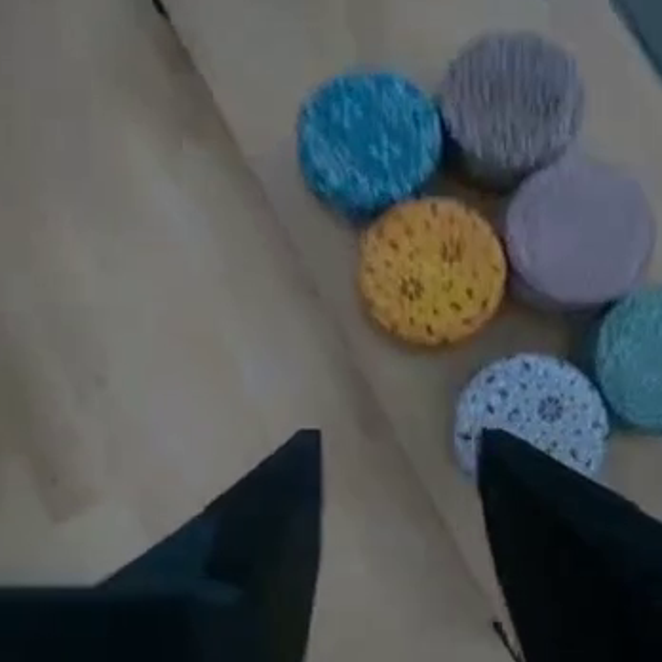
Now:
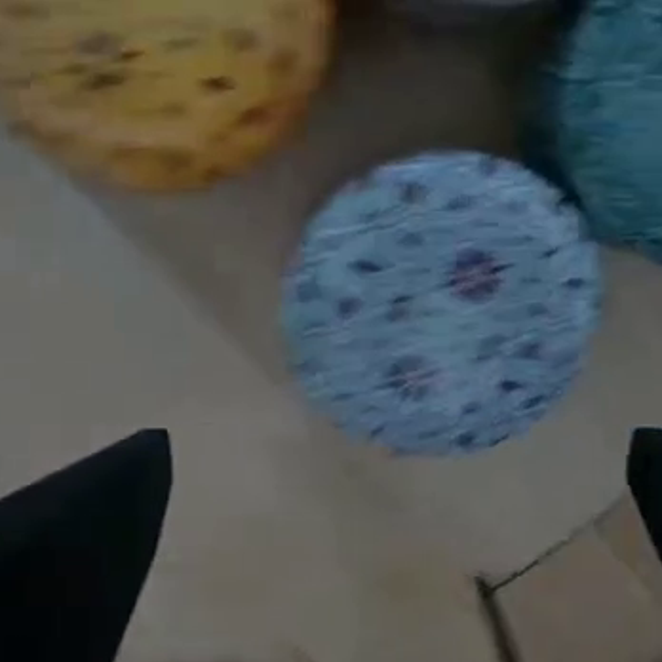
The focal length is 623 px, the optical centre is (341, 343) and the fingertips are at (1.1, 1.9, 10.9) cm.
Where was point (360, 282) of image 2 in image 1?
[499, 399]
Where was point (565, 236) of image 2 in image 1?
[593, 401]
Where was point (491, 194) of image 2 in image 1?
[562, 374]
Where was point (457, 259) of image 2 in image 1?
[543, 398]
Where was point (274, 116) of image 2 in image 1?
[474, 324]
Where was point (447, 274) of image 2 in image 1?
[537, 405]
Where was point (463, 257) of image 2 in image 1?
[545, 398]
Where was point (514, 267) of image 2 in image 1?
[568, 409]
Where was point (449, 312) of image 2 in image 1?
[537, 423]
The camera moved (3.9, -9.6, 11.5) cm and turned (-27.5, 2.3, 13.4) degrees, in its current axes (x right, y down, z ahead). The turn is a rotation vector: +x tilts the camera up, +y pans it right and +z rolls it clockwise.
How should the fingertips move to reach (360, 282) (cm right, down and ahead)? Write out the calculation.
In image 1: (499, 399)
Lens distortion: small
Without the rotation = (499, 399) rotated by (27.5, -2.3, -13.4) degrees = (457, 50)
Shift in y = 50 - 282 = -232 px
Pixels from centre = 50 - 343 = -293 px
Depth = (focal length * move down - pixels from centre * move ahead) / shift = (623 * (-9.6) - (-293) * 11.5) / (-232) = (-5980.8 - (-3369.5)) / (-232) = -2611.3 / (-232) = 11.3 cm
Right of the camera = (x - centre x) * depth / focal length = (360 - 341) * 11.3 / 623 = 0.3 cm
Down from the camera = (y - centre y) * depth / focal length = (282 - 343) * 11.3 / 623 = -1.1 cm
From the fingertips = (right, down, depth) - fingertips = (0.3, -1.1, 11.3) - (1.1, 1.9, 10.9) = (-0.8, -3.0, 0.4) cm
If I closed now, would that point be between the fingertips? no
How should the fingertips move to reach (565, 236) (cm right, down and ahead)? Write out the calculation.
In image 1: (593, 401)
Lens distortion: small
Without the rotation = (593, 401) rotated by (27.5, -2.3, -13.4) degrees = (557, 28)
Shift in y = 28 - 236 = -208 px
Pixels from centre = 28 - 343 = -315 px
Depth = (focal length * move down - pixels from centre * move ahead) / shift = (623 * (-9.6) - (-315) * 11.5) / (-208) = (-5980.8 - (-3622.5)) / (-208) = -2358.3 / (-208) = 11.3 cm
Right of the camera = (x - centre x) * depth / focal length = (565 - 341) * 11.3 / 623 = 4.1 cm
Down from the camera = (y - centre y) * depth / focal length = (236 - 343) * 11.3 / 623 = -1.9 cm
From the fingertips = (right, down, depth) - fingertips = (4.1, -1.9, 11.3) - (1.1, 1.9, 10.9) = (3.0, -3.8, 0.4) cm
If I closed now, would that point be between the fingertips? no
